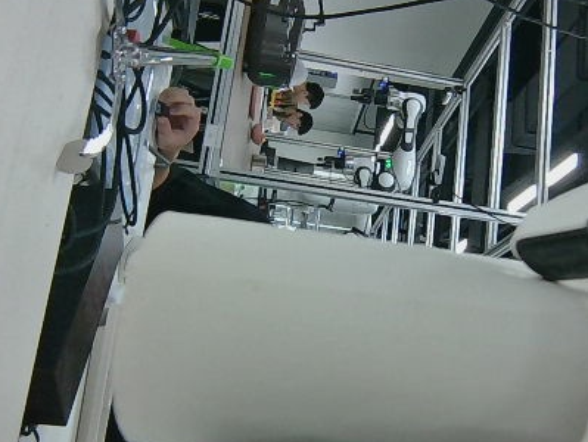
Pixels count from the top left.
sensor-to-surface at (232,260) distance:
12.2 cm
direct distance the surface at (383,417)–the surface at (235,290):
3.3 cm
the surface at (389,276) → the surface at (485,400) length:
2.7 cm
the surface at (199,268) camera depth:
12.0 cm
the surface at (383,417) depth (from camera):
11.0 cm
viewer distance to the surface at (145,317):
11.8 cm
